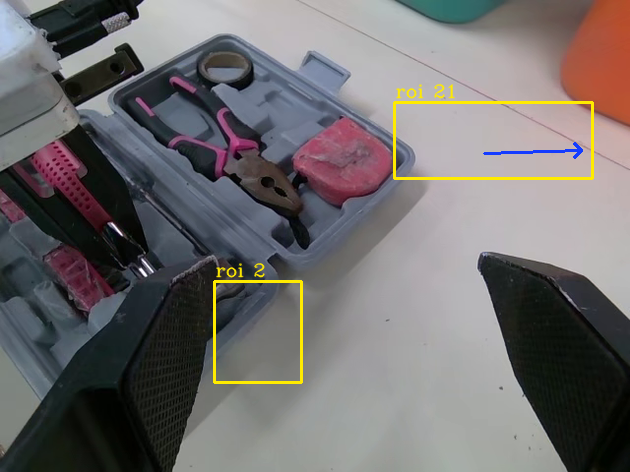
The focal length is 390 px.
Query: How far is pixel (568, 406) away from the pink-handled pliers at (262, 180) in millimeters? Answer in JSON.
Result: {"answer_mm": 205}
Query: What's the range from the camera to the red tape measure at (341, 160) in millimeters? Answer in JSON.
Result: {"answer_mm": 247}
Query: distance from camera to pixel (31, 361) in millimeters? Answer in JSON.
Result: {"answer_mm": 185}
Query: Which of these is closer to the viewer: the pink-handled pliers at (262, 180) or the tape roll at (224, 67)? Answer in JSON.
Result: {"answer": "pink-handled pliers"}
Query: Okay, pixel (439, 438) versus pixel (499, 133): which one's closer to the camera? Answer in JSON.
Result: {"answer": "pixel (439, 438)"}
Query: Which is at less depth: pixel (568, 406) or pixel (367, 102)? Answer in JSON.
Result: {"answer": "pixel (568, 406)"}
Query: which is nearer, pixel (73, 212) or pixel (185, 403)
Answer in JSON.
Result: {"answer": "pixel (185, 403)"}
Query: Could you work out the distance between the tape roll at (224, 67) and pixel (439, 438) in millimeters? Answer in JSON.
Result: {"answer_mm": 299}
